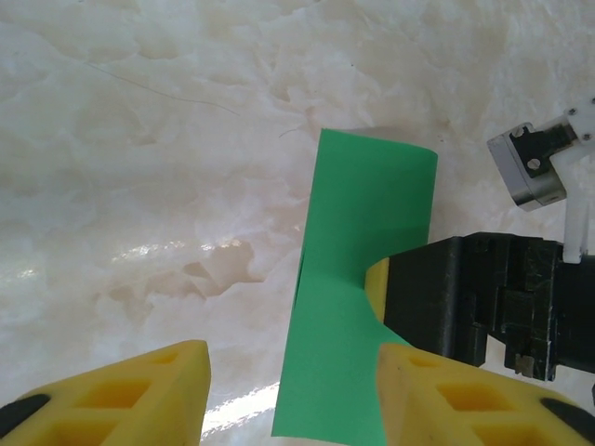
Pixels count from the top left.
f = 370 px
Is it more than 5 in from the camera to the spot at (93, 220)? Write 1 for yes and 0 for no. 1
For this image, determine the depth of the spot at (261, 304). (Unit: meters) Its depth is about 0.209 m.
